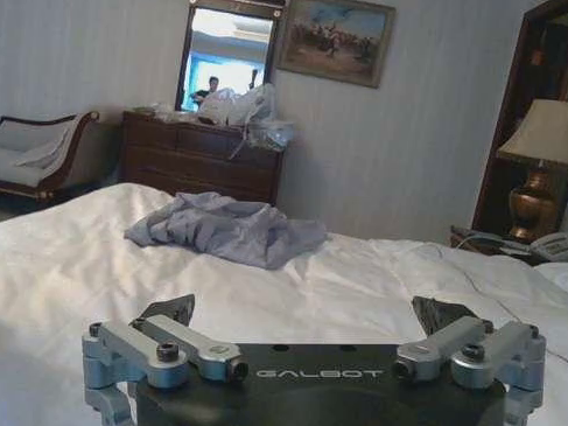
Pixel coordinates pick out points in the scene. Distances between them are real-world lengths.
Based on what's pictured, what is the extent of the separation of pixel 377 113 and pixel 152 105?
1757mm

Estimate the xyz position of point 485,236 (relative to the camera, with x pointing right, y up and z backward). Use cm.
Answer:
(102.0, -11.7, -230.9)

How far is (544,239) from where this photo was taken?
212.2 cm

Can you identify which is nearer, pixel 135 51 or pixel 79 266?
pixel 79 266

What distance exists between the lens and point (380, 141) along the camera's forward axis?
3617 mm

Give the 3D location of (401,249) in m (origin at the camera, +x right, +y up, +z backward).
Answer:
(0.430, -0.131, -1.676)

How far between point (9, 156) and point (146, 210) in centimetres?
231.3

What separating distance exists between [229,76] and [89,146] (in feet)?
3.872

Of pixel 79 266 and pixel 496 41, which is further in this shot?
pixel 496 41

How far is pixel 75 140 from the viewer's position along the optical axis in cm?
297.8

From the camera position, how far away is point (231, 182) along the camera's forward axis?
3213mm

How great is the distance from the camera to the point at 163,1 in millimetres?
3516

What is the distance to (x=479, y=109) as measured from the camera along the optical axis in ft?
11.579

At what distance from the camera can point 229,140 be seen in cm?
316.3

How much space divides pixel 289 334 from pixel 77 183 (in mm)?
2857

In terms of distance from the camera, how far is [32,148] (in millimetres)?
3630

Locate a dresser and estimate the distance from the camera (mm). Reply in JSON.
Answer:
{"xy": [200, 155], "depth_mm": 3193}

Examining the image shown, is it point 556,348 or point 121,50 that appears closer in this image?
point 556,348
